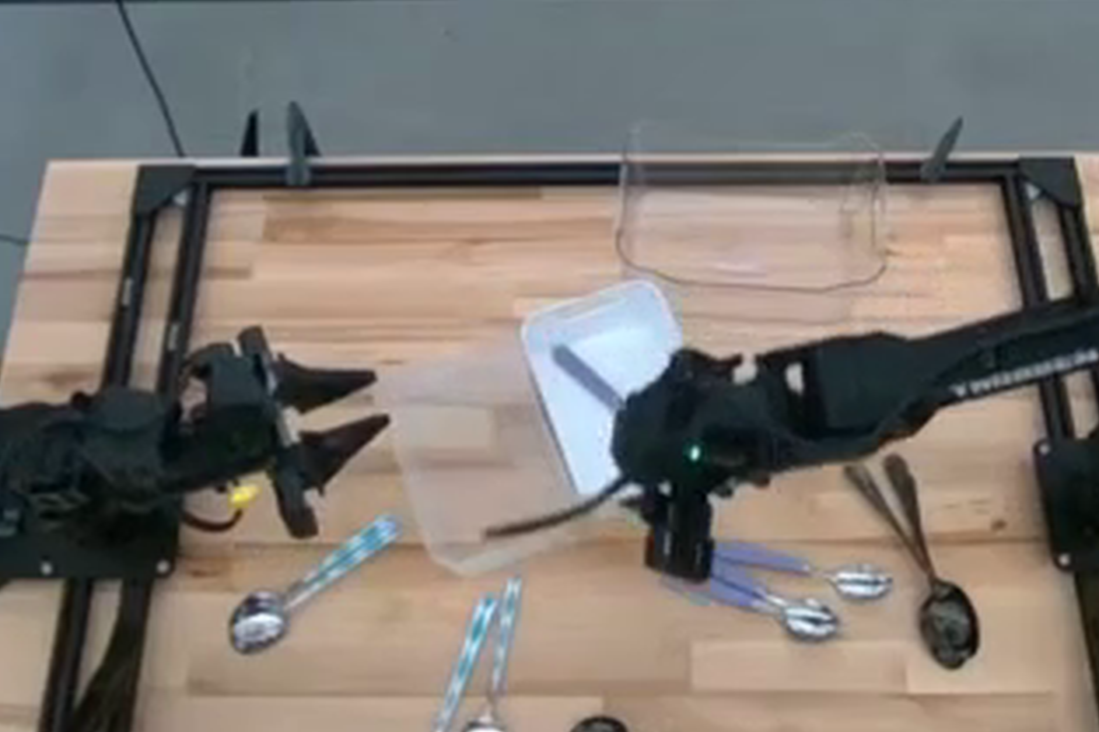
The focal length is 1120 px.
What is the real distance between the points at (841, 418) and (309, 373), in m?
0.434
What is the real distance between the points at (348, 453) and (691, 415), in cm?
30.6
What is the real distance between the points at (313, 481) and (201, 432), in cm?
9.3
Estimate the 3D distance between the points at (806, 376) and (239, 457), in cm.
43.4
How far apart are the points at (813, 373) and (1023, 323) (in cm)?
13.4
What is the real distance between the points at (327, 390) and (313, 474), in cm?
8.9
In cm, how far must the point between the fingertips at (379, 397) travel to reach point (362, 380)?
2.4
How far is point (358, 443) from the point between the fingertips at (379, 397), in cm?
4.3
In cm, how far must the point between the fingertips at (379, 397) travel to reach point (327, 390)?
4.7
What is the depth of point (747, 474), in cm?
80.7
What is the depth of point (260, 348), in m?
0.900
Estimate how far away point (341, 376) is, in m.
0.907
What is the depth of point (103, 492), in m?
0.914
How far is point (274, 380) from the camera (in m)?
0.906
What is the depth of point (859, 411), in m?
0.712
